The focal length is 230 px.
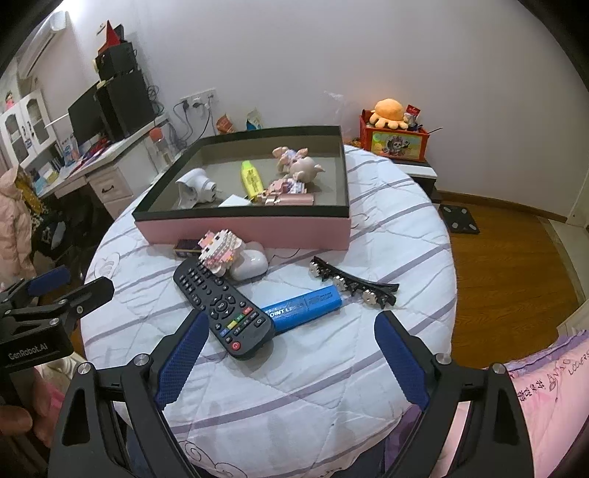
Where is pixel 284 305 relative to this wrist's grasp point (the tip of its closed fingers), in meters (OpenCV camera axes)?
(-0.006, 0.009, 0.064)

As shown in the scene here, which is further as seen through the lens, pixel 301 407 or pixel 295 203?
pixel 295 203

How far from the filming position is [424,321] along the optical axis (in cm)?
17.5

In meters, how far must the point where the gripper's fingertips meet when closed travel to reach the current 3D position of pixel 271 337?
0.052

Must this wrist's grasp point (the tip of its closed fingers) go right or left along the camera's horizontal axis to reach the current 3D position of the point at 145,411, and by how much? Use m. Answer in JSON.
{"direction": "left", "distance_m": 0.044}

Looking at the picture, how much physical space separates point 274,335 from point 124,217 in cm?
37.7

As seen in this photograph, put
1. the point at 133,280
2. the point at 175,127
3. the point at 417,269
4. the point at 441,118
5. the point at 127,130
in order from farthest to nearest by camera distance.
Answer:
the point at 175,127 → the point at 441,118 → the point at 127,130 → the point at 133,280 → the point at 417,269

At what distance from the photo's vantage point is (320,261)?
0.739 ft

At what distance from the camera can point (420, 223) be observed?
252mm

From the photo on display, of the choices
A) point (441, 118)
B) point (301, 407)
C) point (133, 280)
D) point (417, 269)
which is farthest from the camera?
point (441, 118)

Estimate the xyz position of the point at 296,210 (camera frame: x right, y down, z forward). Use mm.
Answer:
(6, -39, 216)

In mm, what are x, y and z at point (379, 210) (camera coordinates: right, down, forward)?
(115, -53, 273)

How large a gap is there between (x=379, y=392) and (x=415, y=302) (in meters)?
0.091

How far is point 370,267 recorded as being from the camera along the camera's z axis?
0.222 meters

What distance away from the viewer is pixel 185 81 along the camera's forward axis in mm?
913

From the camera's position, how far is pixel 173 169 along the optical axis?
1.083 feet

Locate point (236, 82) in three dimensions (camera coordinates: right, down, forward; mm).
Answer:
(-284, -896, 935)

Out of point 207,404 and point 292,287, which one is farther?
point 292,287

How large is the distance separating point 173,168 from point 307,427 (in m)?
0.399

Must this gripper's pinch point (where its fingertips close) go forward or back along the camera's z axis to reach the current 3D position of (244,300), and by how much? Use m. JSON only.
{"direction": "forward", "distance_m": 0.061}

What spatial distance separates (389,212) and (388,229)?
32 millimetres

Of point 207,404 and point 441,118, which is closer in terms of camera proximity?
point 207,404

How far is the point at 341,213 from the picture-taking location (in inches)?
8.26

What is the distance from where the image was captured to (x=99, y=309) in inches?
8.67

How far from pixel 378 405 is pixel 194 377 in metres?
0.155

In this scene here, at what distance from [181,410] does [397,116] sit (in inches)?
46.17

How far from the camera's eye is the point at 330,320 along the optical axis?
0.192m
